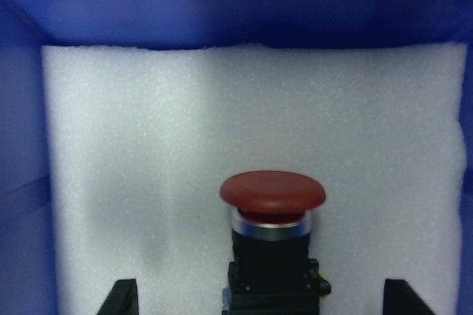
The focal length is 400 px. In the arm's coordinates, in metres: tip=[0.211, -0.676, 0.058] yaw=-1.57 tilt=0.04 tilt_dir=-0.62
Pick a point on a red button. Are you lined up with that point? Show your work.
Red button: pixel (273, 264)
Where the gripper would land: (264, 287)
Offset right in the picture ~ 0.002 m
Offset up in the picture ~ 0.015 m
Picture right, in the arm's axes = (cos(yaw), sin(yaw)) = (cos(-1.57), sin(-1.57)) = (0.001, -1.000)
Picture up, in the arm's axes = (-sin(yaw), cos(yaw)) = (1.000, 0.001)
Move = offset right * picture right + offset up * picture up = 0.002 * (0.001, -1.000) + 0.015 * (1.000, 0.001) = (0.015, -0.002) m
Goal = tip + move = (0.211, -0.676) + (0.015, -0.002) = (0.226, -0.678) m
Length of the move = sqrt(0.015**2 + (-0.002)**2) = 0.015 m
Lined up (within 0.02 m)? 0.015 < 0.02, so yes
